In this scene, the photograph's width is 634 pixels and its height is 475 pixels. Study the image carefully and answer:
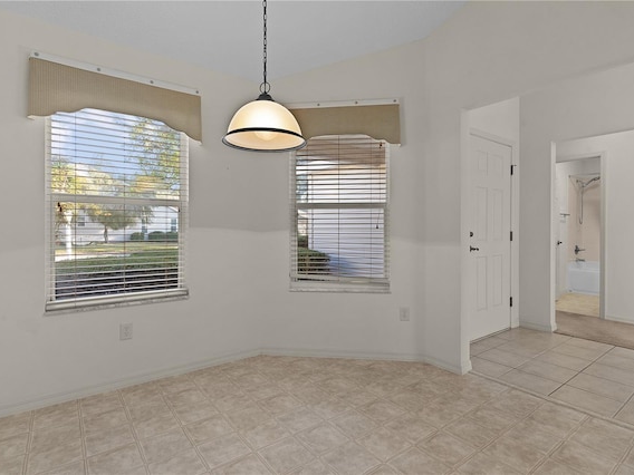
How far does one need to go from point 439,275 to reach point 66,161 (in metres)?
3.05

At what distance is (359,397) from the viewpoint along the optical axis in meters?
2.54

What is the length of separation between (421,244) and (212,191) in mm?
1951

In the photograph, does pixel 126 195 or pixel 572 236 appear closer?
pixel 126 195

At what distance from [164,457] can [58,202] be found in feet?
6.23

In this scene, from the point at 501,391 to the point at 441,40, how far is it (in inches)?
113

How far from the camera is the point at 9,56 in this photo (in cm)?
242

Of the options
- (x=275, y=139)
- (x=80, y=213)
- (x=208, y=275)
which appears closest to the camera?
(x=275, y=139)

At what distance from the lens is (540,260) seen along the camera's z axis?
4.02 m

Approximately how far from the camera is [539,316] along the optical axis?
4037 mm

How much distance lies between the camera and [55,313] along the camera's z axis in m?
2.58

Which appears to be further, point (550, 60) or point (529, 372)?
point (529, 372)

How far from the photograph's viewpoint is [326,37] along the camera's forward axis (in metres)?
2.85

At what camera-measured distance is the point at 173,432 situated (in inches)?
85.3

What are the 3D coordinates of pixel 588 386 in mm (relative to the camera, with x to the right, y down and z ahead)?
(2067, 1131, 2612)

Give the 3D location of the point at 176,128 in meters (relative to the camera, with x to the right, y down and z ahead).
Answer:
(-1.17, -0.91, 3.00)

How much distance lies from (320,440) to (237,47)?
2.90 m

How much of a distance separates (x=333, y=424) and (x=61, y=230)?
234 cm

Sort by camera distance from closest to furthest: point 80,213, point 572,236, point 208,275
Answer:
point 80,213 < point 208,275 < point 572,236

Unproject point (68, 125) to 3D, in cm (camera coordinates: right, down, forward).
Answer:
(-180, -82, 264)

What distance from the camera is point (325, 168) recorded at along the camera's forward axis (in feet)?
11.1

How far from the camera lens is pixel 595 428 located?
81.5 inches

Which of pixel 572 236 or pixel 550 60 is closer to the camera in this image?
pixel 550 60
